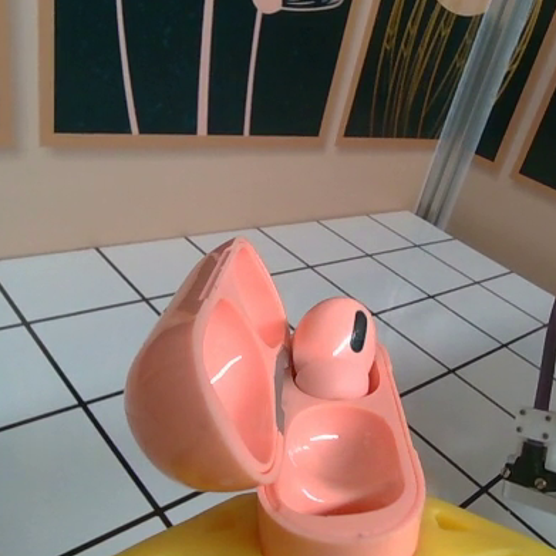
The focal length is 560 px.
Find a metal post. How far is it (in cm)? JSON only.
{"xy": [509, 9], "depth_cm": 74.2}
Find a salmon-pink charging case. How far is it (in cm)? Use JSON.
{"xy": [222, 420], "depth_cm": 6.0}
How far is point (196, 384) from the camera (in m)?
0.059
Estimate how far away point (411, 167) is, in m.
0.829
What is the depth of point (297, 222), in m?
0.724
